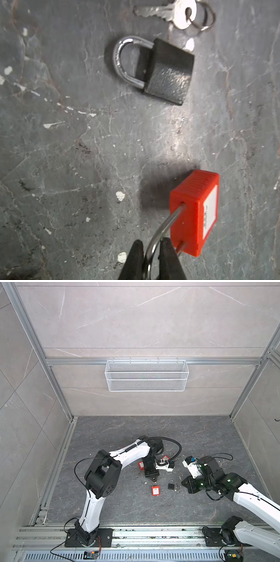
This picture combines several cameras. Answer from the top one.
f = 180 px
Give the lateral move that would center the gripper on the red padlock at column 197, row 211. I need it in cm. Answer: 2.9cm right
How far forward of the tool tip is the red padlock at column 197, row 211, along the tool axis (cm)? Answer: 2.0cm
